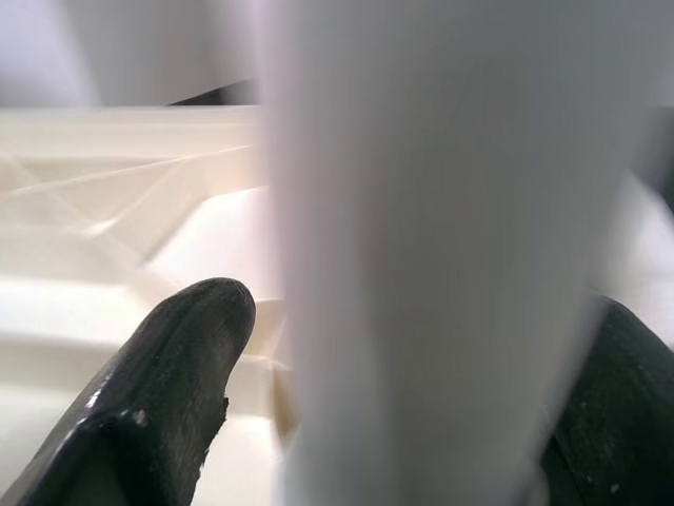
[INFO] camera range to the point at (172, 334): 6.4 cm
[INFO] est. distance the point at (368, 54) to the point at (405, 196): 2.5 cm
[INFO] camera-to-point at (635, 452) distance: 6.2 cm
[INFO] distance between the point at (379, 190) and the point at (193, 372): 4.2 cm
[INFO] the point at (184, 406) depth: 6.6 cm
